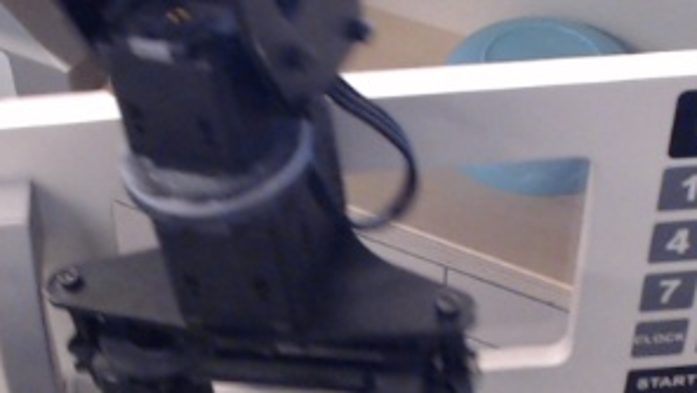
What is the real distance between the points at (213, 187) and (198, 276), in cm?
3.1
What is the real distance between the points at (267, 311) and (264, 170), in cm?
3.9
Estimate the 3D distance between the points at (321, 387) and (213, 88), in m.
0.095
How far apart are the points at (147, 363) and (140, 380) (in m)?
0.005
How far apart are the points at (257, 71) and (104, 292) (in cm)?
8.9
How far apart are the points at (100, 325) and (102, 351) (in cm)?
0.6
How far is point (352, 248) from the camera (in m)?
0.335
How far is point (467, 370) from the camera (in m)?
0.327
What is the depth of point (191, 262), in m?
0.309
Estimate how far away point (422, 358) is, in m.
0.324
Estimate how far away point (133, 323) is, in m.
0.344
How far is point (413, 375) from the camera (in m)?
0.324
